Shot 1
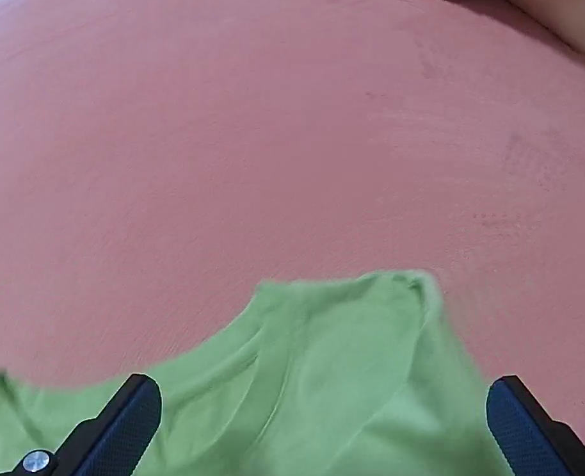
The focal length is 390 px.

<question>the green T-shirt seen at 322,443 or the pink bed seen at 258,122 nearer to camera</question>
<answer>green T-shirt</answer>
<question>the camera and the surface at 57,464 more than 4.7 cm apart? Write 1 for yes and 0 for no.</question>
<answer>1</answer>
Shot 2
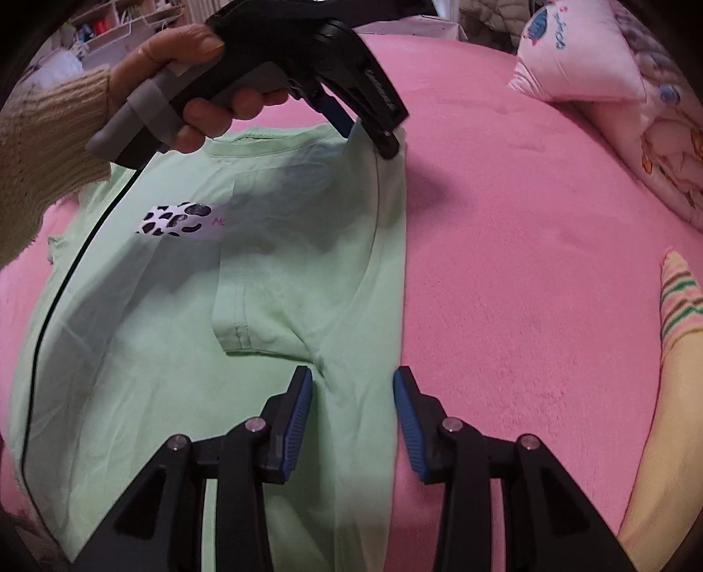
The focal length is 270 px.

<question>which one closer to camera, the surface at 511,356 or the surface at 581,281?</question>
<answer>surface at 511,356</answer>
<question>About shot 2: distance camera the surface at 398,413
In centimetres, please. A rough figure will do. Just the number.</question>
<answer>10</answer>
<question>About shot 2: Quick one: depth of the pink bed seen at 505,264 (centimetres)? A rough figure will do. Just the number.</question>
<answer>16</answer>
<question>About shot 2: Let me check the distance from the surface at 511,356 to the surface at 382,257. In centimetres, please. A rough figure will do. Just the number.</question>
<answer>10</answer>
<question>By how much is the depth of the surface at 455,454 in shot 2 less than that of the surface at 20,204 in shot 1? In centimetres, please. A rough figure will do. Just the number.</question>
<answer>18</answer>
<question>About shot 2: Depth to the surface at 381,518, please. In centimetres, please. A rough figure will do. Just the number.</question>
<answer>9</answer>
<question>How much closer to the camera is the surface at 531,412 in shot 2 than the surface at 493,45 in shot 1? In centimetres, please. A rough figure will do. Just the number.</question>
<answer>30</answer>
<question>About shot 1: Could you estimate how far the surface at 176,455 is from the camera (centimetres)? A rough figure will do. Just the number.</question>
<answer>16</answer>
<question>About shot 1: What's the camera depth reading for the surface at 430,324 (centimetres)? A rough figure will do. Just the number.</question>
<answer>20</answer>
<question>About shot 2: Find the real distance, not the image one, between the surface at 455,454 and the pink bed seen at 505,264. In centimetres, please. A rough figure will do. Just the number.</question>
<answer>14</answer>
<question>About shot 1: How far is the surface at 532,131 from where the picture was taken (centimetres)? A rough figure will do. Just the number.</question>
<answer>31</answer>
